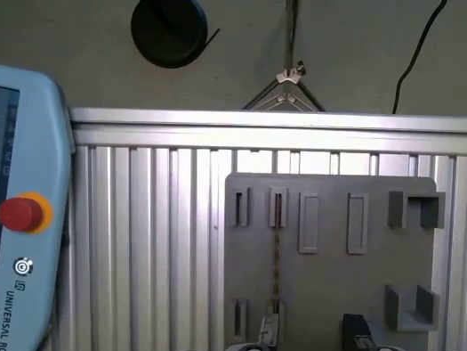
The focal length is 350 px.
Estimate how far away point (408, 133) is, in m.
0.350
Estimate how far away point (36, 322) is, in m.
0.320
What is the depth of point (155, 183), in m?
0.345
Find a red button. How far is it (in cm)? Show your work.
Location: (20, 214)
Opposite edges: (20, 198), (20, 231)
Size in pixels = 231 - 198 = 33 px
True size ≈ 2.8 cm
Depth = focal length · true size / size in pixels = 350 · 2.8 / 33 = 29.7 cm
